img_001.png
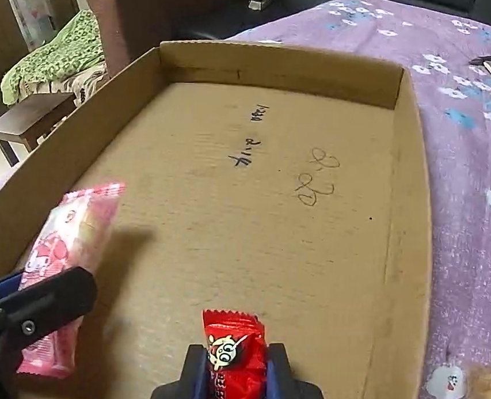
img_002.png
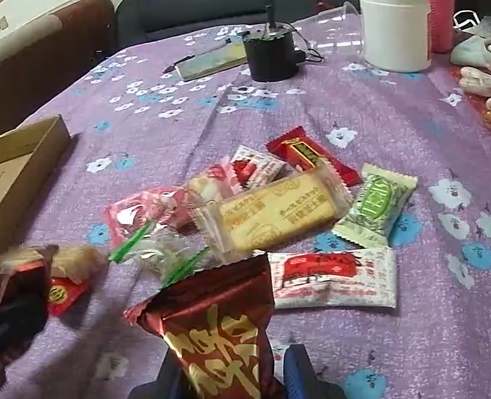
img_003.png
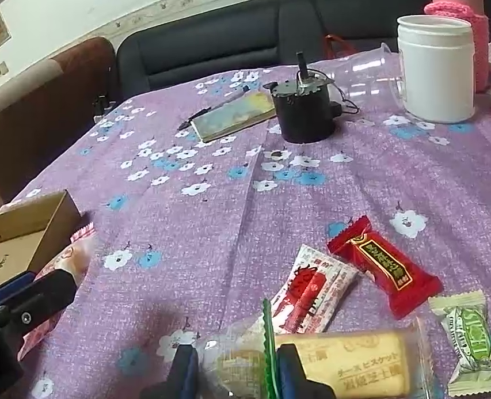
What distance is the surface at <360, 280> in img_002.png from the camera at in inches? roughly 6.4 inches
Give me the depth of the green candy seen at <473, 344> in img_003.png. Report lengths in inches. roughly 5.1 inches
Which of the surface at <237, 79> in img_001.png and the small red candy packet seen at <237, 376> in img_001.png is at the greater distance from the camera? the surface at <237, 79> in img_001.png
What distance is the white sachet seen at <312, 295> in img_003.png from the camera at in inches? roughly 7.5 inches
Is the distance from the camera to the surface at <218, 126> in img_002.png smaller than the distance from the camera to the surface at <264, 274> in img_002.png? no
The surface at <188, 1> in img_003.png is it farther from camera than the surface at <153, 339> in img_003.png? yes
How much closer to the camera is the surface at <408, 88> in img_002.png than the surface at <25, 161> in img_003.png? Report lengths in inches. 37.2 inches
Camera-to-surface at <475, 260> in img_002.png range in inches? roughly 6.5 inches
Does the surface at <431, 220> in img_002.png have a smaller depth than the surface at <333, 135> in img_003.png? yes
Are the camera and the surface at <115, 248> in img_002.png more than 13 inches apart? no
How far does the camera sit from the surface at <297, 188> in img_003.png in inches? roughly 11.3 inches
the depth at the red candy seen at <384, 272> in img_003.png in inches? roughly 7.3 inches
